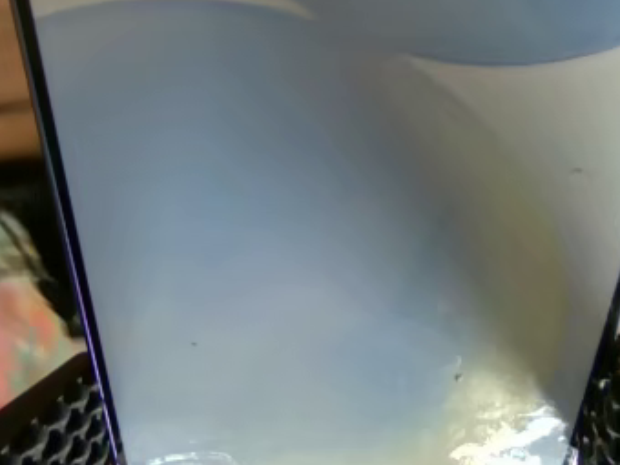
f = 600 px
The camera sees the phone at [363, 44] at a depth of 6.3 cm.
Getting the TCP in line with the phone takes 0.5 cm to the right and 5.7 cm up.
